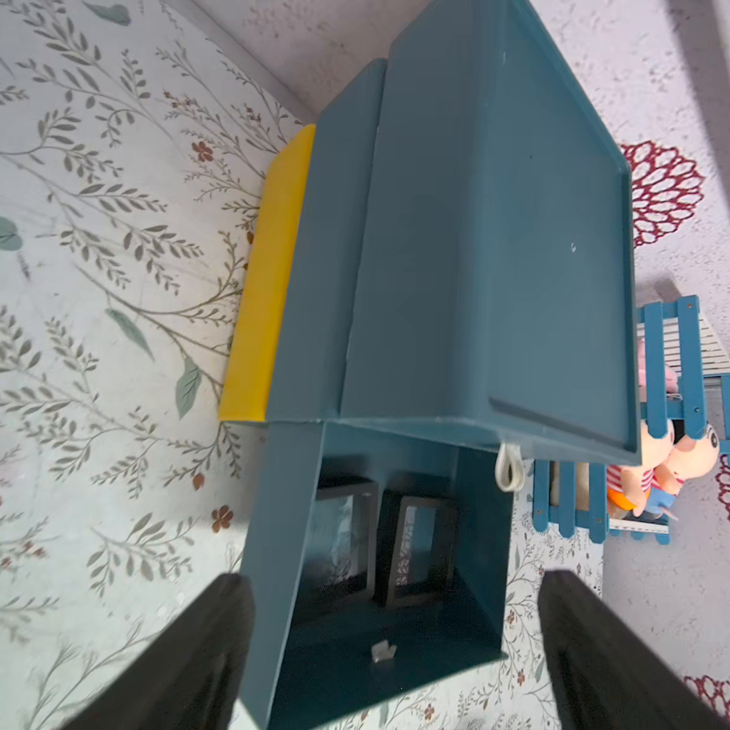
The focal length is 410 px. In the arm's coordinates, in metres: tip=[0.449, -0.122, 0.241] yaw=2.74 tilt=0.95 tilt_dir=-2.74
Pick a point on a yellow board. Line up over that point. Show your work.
Yellow board: at (274, 241)
Where the gripper would land: (406, 591)
Gap right in the image: about 0.049 m, ignoring height (the point only appears left of the landing spot because of the viewpoint)
Gap up in the image: about 0.156 m
Image right, in the arm's axes = (cos(yaw), sin(yaw)) = (cos(2.74), sin(2.74)) = (-0.920, 0.391)
Image up, in the arm's axes = (-sin(yaw), cos(yaw)) = (-0.391, -0.920)
Move = gap right * image right + gap up * image up = 0.049 * (-0.920, 0.391) + 0.156 * (-0.391, -0.920) = (-0.106, -0.124) m
New position = tip + move = (0.449, -0.122) + (-0.106, -0.124) = (0.343, -0.246) m
Distance to move = sqrt((-0.106)^2 + (-0.124)^2) = 0.163 m
Lined up to begin with (within 0.02 m)? 0.163 >= 0.02, so no
